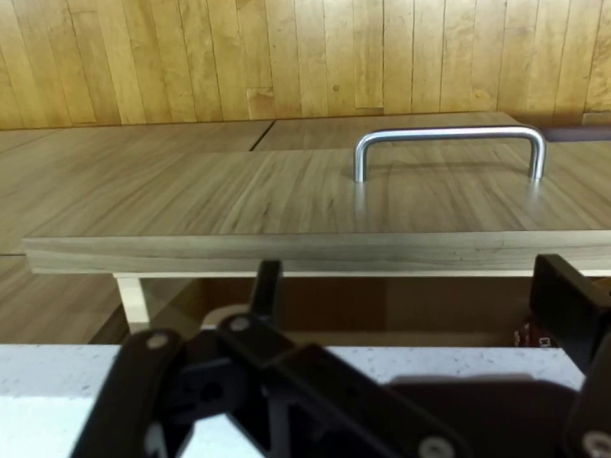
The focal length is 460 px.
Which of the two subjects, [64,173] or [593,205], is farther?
[64,173]

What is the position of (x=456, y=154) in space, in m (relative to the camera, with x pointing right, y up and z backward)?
(0.104, 0.051, -0.316)

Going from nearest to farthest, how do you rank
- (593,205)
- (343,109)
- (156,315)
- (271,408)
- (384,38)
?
(271,408) → (593,205) → (156,315) → (384,38) → (343,109)

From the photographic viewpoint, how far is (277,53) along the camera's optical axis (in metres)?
0.952

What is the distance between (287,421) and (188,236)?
0.468 feet

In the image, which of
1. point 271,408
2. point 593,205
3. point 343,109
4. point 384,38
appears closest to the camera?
point 271,408

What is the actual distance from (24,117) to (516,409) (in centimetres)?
122.5

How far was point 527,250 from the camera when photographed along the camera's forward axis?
0.205 m

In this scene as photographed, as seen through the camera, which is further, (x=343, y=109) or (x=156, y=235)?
(x=343, y=109)

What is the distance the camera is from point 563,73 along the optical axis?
0.911m

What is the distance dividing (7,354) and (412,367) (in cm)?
20.0

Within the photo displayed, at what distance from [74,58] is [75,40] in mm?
38

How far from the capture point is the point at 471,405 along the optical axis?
86mm

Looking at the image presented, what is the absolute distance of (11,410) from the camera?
213 mm

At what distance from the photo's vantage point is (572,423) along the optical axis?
71 mm

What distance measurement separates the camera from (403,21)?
903 millimetres

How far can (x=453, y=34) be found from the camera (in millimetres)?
904

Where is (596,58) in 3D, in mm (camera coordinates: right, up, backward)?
(574, 336, -894)

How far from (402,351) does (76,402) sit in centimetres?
14.7

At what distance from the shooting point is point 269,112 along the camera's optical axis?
100.3 cm

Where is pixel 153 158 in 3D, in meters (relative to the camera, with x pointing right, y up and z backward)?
(-0.227, 0.106, -0.702)

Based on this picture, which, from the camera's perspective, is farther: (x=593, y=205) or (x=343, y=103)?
(x=343, y=103)

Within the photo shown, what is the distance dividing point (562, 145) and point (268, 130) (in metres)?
0.586
